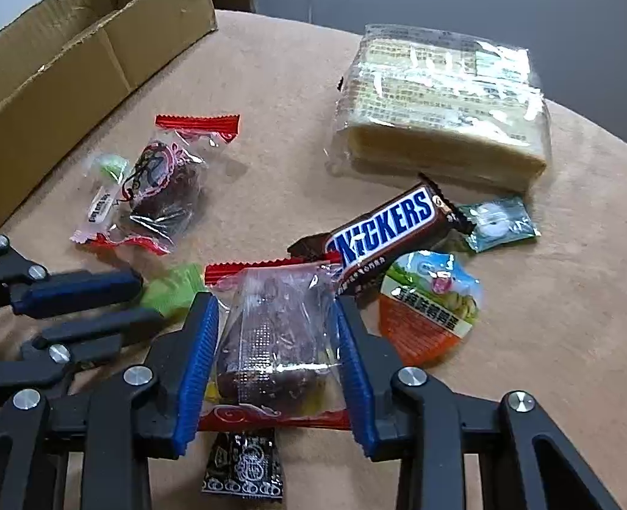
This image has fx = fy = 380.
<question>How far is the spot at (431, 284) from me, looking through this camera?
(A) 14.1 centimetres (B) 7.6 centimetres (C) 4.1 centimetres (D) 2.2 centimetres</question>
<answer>(A) 14.1 centimetres</answer>
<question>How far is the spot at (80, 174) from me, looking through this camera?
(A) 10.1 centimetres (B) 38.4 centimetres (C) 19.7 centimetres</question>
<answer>(C) 19.7 centimetres</answer>
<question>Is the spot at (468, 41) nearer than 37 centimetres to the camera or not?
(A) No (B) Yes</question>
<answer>(B) Yes</answer>
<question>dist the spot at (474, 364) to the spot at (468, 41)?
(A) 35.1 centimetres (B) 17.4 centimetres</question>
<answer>(B) 17.4 centimetres</answer>
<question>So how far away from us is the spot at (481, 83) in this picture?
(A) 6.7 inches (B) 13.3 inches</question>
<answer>(A) 6.7 inches</answer>
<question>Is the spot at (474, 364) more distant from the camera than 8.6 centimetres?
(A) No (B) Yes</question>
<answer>(B) Yes</answer>
